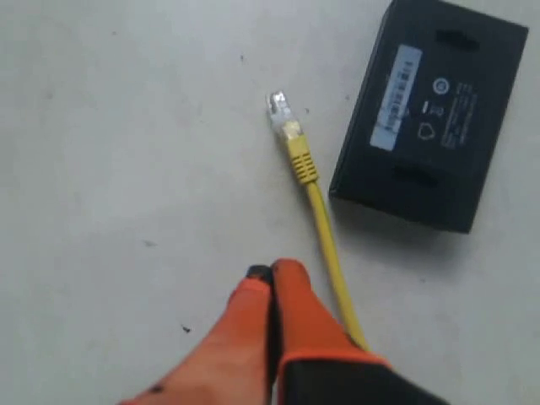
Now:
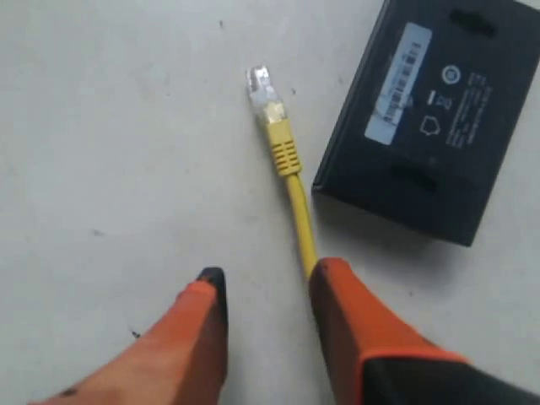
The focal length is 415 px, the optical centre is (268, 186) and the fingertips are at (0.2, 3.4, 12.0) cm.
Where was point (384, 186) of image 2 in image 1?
[389, 185]
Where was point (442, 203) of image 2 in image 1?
[441, 197]
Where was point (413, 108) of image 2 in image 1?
[410, 117]
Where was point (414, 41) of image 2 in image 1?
[407, 60]
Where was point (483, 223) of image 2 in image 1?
[480, 213]
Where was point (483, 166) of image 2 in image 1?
[475, 163]
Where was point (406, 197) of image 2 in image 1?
[409, 194]
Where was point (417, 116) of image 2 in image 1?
[414, 124]
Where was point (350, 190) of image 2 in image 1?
[360, 191]
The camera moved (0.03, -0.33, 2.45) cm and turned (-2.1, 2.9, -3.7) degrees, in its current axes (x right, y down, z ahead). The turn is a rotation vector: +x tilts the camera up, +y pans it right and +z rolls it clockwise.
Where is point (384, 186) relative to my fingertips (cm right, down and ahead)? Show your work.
Same point in image 1: (389, 185)
Lens distortion: small
Corrected for the turn = (389, 185) rotated by (2.1, -2.9, 3.7) degrees = (367, 177)
Disparity in x = 367 - 384 = -17 px
Pixels from centre = 367 - 268 = 99 px
Depth = (focal length * move right - pixels from centre * move ahead) / disparity = (415 * 0.03 - 99 * 2.45) / (-17) = (12.45 - 242.55) / (-17) = -230.1 / (-17) = 13.5 cm
Right of the camera = (x - centre x) * depth / focal length = (384 - 268) * 13.5 / 415 = 3.8 cm
Down from the camera = (y - centre y) * depth / focal length = (186 - 186) * 13.5 / 415 = 0.0 cm
Offset = (right, down, depth) - fingertips = (3.8, 0.0, 13.5) - (0.2, 3.4, 12.0) = (3.6, -3.4, 1.5) cm
If I closed now, would that point be between the fingertips? no
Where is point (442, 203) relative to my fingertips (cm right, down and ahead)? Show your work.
Same point in image 1: (441, 197)
Lens distortion: small
Corrected for the turn = (441, 197) rotated by (2.1, -2.9, 3.7) degrees = (416, 192)
Disparity in x = 416 - 442 = -26 px
Pixels from centre = 416 - 268 = 148 px
Depth = (focal length * move right - pixels from centre * move ahead) / disparity = (415 * 0.03 - 148 * 2.45) / (-26) = (12.45 - 362.6) / (-26) = -350.15 / (-26) = 13.5 cm
Right of the camera = (x - centre x) * depth / focal length = (442 - 268) * 13.5 / 415 = 5.7 cm
Down from the camera = (y - centre y) * depth / focal length = (203 - 186) * 13.5 / 415 = 0.6 cm
Offset = (right, down, depth) - fingertips = (5.7, 0.6, 13.5) - (0.2, 3.4, 12.0) = (5.5, -2.8, 1.5) cm
If I closed now, would that point be between the fingertips? no
